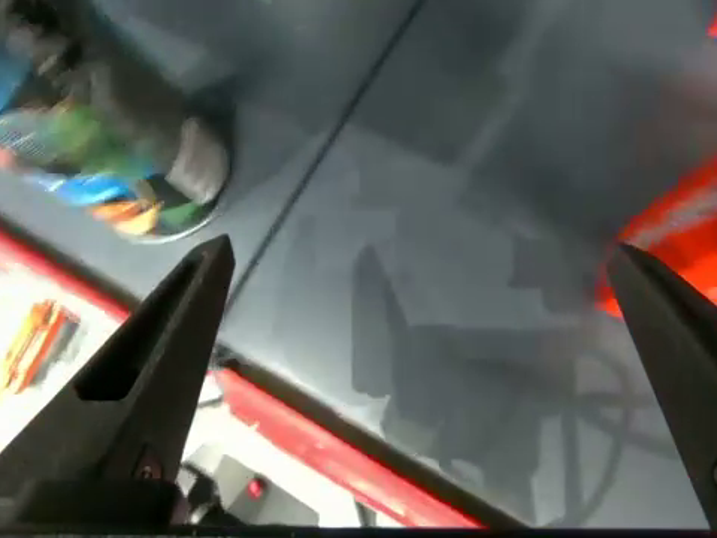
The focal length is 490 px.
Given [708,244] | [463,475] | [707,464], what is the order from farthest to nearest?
[463,475] → [708,244] → [707,464]

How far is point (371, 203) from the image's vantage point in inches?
9.17

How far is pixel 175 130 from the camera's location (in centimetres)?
19.9

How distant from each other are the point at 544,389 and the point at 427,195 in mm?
101

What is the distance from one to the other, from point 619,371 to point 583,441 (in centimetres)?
3.3

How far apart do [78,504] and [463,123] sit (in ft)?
0.73

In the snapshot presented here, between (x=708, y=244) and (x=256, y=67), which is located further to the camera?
(x=256, y=67)

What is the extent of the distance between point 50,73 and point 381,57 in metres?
0.16

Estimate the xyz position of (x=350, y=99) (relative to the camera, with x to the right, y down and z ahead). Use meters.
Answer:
(-0.003, -0.087, 0.250)

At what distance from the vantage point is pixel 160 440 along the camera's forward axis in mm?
83

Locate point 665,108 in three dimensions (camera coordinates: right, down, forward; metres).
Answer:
(0.149, -0.078, 0.226)

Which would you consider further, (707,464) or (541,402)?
(541,402)

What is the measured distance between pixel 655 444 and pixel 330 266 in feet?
0.51

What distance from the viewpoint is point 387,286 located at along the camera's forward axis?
0.22 m

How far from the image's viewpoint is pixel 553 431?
194 millimetres

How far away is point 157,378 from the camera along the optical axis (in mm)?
83

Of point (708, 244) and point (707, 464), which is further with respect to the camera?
point (708, 244)

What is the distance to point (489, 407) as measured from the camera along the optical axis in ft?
0.66

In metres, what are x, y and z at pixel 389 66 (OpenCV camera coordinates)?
(0.017, -0.105, 0.253)

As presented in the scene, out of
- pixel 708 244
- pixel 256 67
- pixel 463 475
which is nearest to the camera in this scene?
pixel 708 244

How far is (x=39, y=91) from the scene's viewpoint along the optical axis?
145 millimetres

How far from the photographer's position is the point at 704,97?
0.23m

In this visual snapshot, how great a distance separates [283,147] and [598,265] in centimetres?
16.0
